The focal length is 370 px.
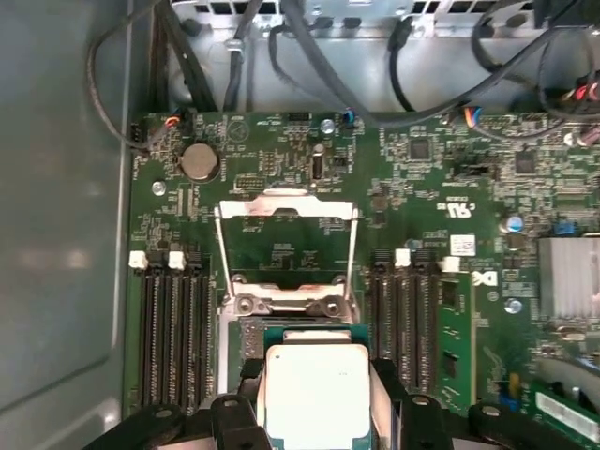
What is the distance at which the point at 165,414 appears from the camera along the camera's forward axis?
0.10 m

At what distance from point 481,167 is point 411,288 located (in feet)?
0.24

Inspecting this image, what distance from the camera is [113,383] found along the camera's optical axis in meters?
0.20

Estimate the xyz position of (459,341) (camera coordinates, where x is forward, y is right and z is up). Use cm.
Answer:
(17.3, 7.6, -5.3)

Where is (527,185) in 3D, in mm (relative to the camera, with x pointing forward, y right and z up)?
(203, 127, 24)

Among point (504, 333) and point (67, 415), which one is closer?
point (67, 415)

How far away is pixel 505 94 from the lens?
0.718ft

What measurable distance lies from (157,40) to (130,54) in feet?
0.09

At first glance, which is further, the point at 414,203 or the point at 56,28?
the point at 414,203

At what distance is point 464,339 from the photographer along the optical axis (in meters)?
0.17

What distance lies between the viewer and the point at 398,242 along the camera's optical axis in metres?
0.20

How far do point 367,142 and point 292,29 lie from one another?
0.08 metres

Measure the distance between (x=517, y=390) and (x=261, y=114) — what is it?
19.7cm

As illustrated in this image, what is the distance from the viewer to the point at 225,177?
0.21m

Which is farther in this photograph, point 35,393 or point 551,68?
point 551,68

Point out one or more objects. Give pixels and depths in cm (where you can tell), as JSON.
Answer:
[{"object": "cpu cover", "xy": [286, 199]}, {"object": "motherboard", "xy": [431, 179], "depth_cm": 20.5}]

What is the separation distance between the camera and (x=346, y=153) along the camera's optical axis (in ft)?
0.68

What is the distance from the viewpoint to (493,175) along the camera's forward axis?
0.669ft
